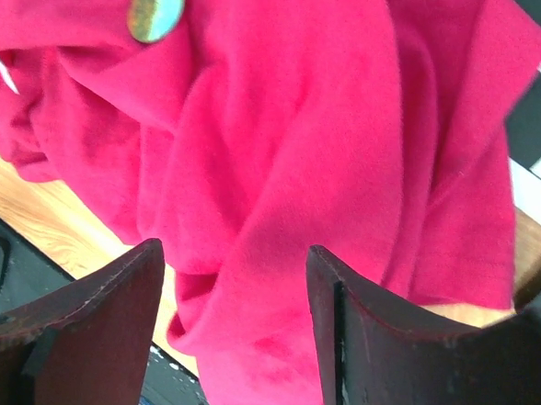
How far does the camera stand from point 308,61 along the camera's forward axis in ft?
0.658

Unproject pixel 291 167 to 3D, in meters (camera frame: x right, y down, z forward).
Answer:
(0.009, -0.016, 0.181)

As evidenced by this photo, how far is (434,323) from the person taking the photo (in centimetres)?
7.4

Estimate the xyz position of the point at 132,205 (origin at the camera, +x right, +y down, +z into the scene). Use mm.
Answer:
(-96, 2, 270)

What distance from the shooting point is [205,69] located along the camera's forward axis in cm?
22.4

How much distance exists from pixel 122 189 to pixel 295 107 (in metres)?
0.140

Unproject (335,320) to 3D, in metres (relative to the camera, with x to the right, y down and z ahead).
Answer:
(0.015, 0.028, 0.096)

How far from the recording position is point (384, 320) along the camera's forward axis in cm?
7.5

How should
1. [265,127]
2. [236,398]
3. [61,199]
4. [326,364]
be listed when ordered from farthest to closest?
1. [61,199]
2. [236,398]
3. [265,127]
4. [326,364]

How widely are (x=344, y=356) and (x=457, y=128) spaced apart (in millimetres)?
149

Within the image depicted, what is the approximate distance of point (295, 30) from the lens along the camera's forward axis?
20.2 cm

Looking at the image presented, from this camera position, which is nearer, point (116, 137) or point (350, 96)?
point (350, 96)

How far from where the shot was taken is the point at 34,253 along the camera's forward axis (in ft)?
1.212

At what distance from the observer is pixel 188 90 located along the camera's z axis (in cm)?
22.8

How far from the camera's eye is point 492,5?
177 millimetres

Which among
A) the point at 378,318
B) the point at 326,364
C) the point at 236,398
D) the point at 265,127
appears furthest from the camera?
the point at 236,398

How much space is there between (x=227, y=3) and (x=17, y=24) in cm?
14.4

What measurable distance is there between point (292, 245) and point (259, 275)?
0.020 m

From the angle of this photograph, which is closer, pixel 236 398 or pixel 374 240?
pixel 374 240

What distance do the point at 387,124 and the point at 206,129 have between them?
9.1 centimetres

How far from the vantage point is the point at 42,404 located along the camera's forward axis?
63mm

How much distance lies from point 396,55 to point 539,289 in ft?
0.451

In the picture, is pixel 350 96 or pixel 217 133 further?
pixel 217 133
